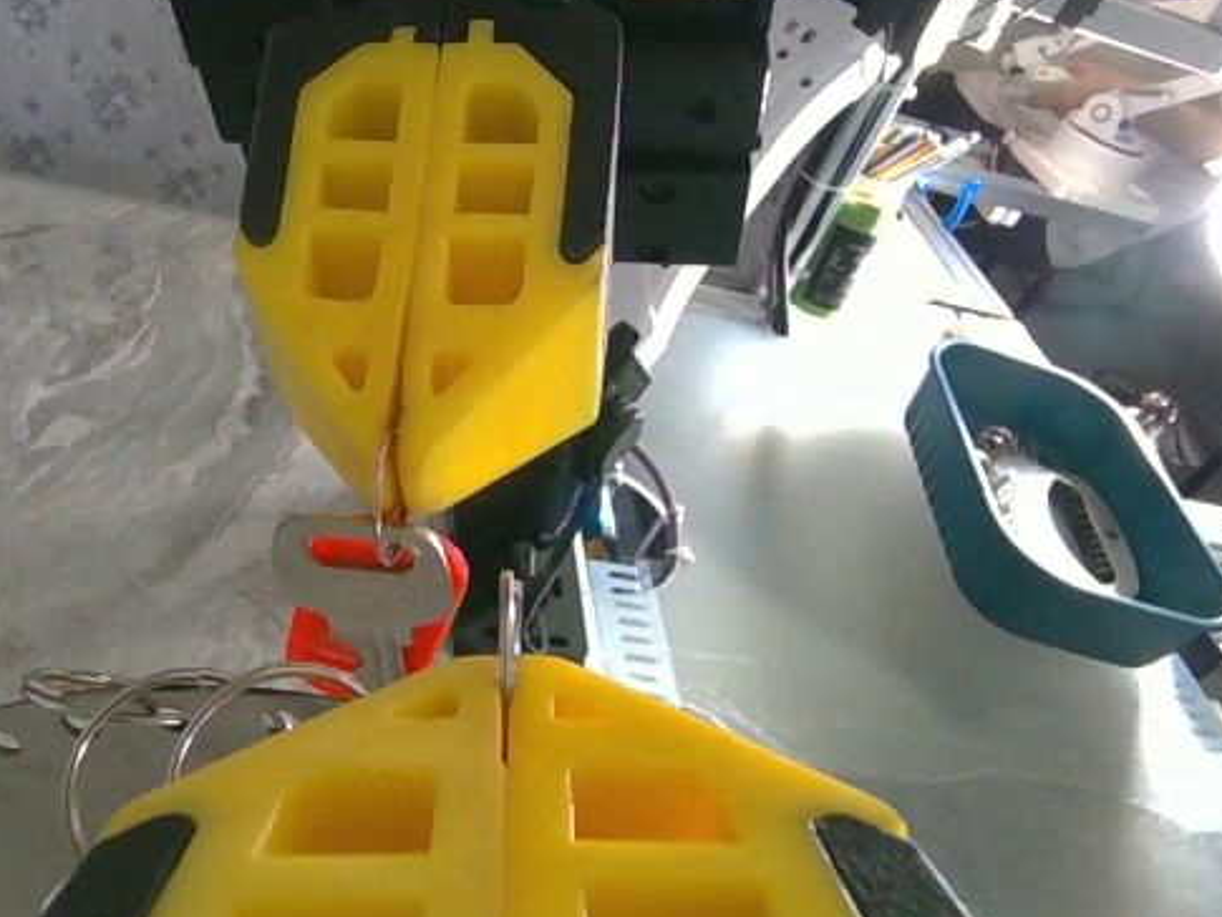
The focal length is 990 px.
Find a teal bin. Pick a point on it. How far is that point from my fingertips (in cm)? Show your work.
Where the fingertips would meet: pixel (499, 718), depth: about 9.3 cm
Teal bin: pixel (1182, 598), depth: about 61.8 cm
Ahead = object depth - fingertip depth = 61.8 - 9.3 = 52.5 cm
Right of the fingertips: about 43.9 cm
Down from the fingertips: about 12.4 cm
Distance = sqrt(ahead^2 + right^2 + down^2) = sqrt(52.5^2 + 43.9^2 + 12.4^2) = 69.6 cm
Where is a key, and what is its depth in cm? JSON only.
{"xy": [376, 608], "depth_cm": 13.4}
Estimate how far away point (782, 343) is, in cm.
80.5
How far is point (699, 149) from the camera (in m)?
0.180
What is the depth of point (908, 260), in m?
0.998
